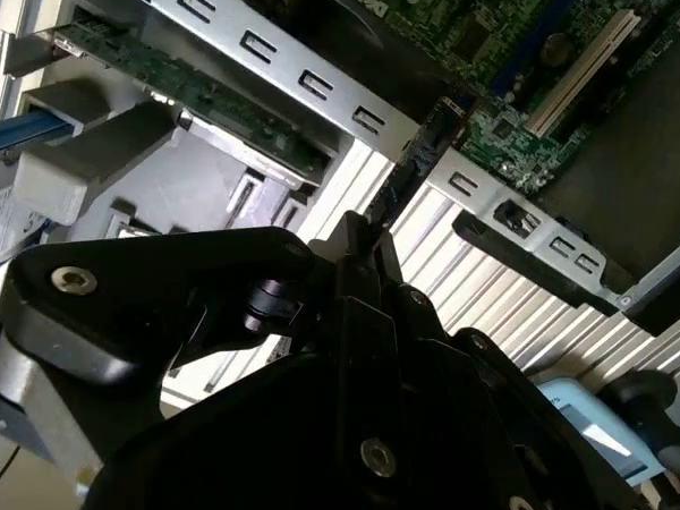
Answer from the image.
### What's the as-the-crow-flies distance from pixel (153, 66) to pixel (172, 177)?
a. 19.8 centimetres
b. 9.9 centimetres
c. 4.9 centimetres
b

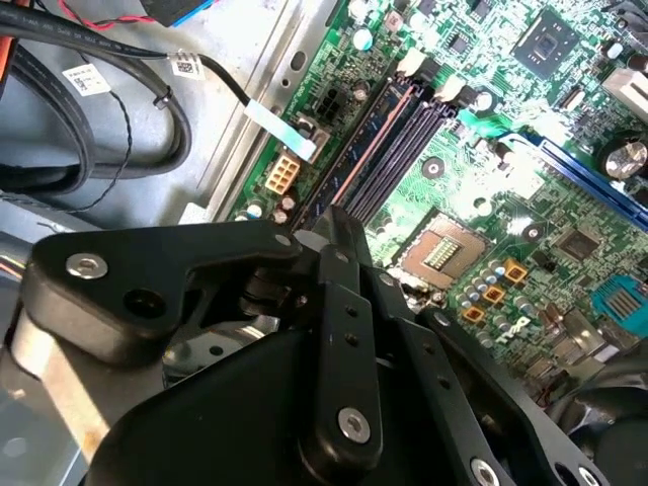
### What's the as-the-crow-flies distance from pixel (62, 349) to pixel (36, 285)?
1.1 centimetres

